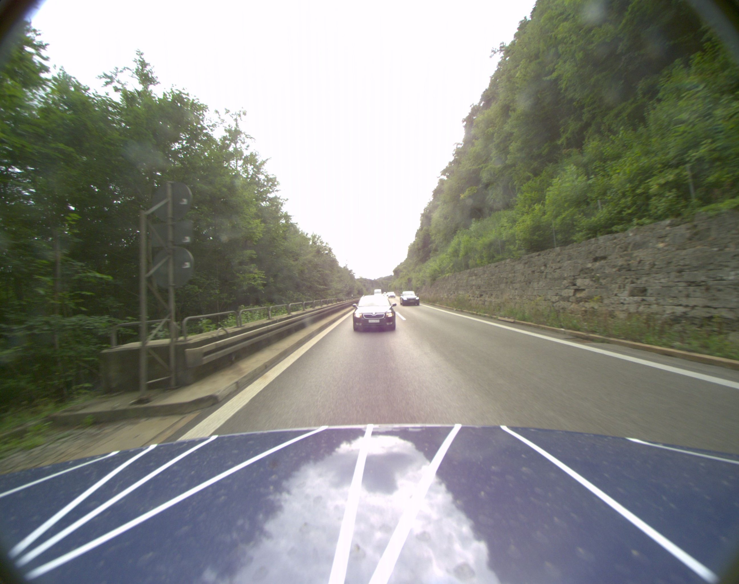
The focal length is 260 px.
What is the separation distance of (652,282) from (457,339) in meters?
5.33

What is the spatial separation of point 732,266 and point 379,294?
6364 cm

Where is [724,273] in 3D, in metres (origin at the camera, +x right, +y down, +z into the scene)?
(7.61, -0.46, 5.59)

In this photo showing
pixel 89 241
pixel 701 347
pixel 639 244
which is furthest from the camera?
pixel 89 241

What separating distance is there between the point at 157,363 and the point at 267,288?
21184 mm

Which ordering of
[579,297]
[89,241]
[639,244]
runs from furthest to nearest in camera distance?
1. [89,241]
2. [579,297]
3. [639,244]

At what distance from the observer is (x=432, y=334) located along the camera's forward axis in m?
9.76

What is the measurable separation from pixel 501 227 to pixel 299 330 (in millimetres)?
15875

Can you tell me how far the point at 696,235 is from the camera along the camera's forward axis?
244 inches

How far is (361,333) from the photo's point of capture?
1066 cm

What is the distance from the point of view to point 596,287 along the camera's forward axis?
8717 millimetres

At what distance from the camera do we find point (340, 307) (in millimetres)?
21495

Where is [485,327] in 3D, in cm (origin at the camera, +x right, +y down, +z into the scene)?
(499, 141, 1130)

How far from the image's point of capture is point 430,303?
99.5 feet

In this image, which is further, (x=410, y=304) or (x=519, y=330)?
(x=410, y=304)

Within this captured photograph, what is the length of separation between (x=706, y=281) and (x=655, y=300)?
3.43ft

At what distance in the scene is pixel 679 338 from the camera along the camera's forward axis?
6.02m

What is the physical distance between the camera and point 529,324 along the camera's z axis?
420 inches

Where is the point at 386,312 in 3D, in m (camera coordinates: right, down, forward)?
(0.71, 0.80, 12.01)

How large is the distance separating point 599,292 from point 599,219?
376 cm

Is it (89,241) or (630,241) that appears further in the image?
(89,241)

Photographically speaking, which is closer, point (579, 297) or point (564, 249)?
point (579, 297)

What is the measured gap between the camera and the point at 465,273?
22.8 metres
